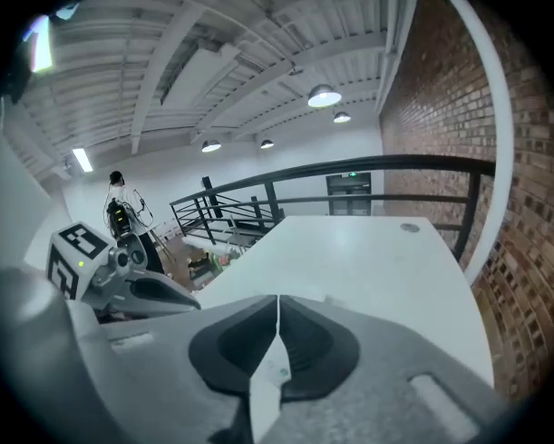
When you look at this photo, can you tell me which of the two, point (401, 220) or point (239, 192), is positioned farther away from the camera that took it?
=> point (239, 192)
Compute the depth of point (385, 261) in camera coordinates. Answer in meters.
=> 0.27
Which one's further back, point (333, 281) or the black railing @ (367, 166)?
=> black railing @ (367, 166)
